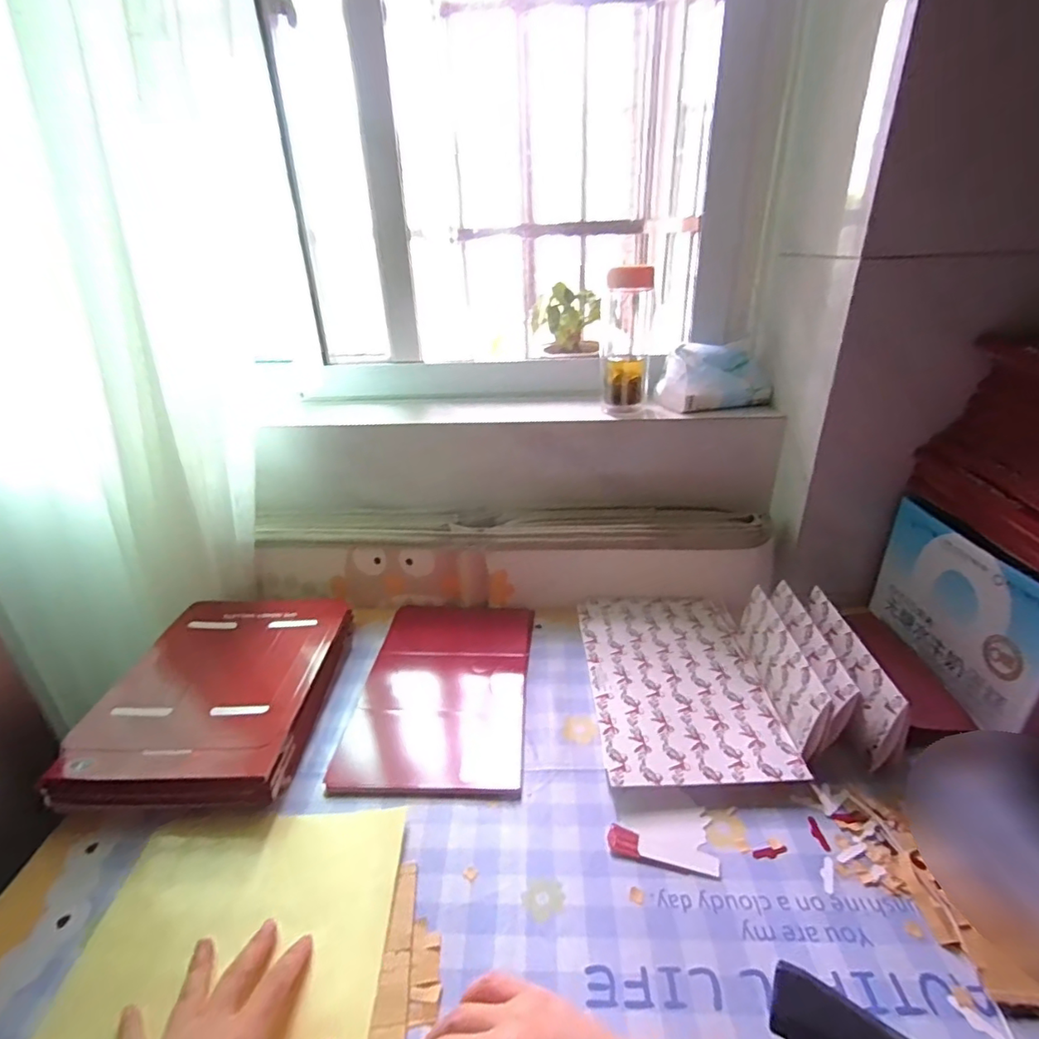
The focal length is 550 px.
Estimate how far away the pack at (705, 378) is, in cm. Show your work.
Endpoints: (653, 395), (769, 382)
Physical size ≈ 16.2 cm
Size in the image = sqrt((769 - 653)^2 + (395 - 382)^2) = 117 px
Distance from the camera = focal length * physical size / size in the image = 550 * 16.2 / 117 = 76.2 cm
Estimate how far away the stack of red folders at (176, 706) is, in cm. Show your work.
Endpoints: (46, 804), (349, 610)
Physical size ≈ 38.4 cm
Size in the image = sqrt((349 - 46)^2 + (804 - 610)^2) = 360 px
Distance from the camera = focal length * physical size / size in the image = 550 * 38.4 / 360 = 58.7 cm
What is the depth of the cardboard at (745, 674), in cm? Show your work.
Endpoints: (598, 728), (906, 699)
Physical size ≈ 32.9 cm
Size in the image = sqrt((906 - 598)^2 + (728 - 699)^2) = 309 px
Distance from the camera = focal length * physical size / size in the image = 550 * 32.9 / 309 = 58.6 cm
